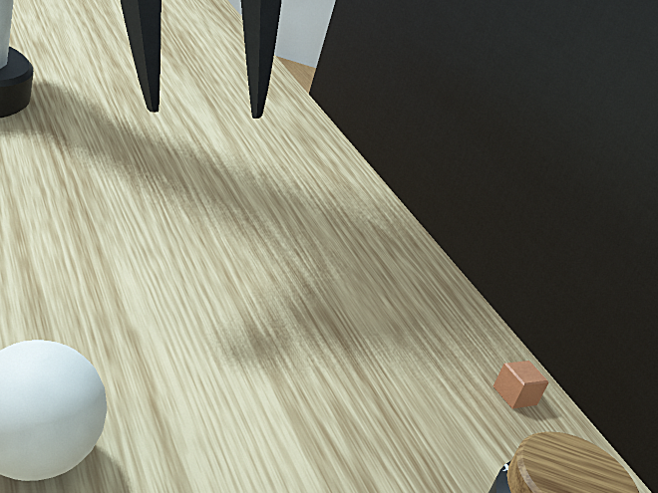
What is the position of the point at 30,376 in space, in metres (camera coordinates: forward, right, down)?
(0.401, -0.135, 0.059)

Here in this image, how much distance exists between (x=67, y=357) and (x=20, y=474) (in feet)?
0.187

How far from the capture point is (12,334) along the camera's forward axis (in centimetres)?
51.9

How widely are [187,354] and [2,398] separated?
0.163 m

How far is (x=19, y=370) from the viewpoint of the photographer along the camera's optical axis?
403 millimetres

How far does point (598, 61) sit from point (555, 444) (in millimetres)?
567

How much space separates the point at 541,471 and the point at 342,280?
1.046ft

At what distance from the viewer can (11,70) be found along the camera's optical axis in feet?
2.443

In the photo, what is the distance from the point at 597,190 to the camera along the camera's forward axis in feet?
2.830

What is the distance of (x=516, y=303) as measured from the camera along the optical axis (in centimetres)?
96.5

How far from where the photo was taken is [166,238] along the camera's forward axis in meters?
0.655

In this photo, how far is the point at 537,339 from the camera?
3.066ft

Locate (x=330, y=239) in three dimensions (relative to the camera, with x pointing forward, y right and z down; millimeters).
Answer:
(723, 1, -6)

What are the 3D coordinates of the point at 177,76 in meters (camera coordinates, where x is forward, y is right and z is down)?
(0.932, -0.159, -0.180)

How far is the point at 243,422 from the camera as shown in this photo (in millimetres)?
510

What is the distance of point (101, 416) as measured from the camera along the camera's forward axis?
0.423 meters
